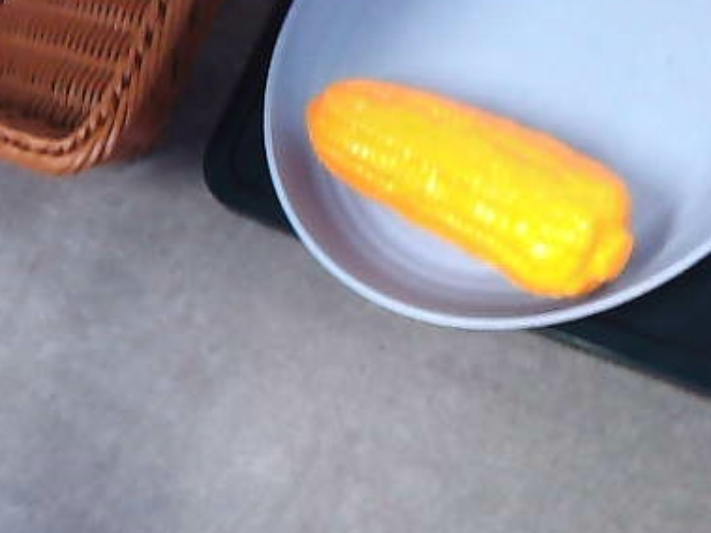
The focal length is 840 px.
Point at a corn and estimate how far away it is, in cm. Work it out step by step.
Position in the image: (483, 179)
Edge pixels: (439, 235), (504, 118)
Size in the image = sqrt((504 - 439)**2 + (235 - 118)**2) = 134 px
Physical size ~ 4.5 cm
Depth = focal length * physical size / size in the image = 840 * 4.5 / 134 = 28.2 cm
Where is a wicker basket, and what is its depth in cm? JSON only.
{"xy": [44, 55], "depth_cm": 43.9}
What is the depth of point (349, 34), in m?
0.358
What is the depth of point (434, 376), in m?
0.326
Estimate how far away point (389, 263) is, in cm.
32.9
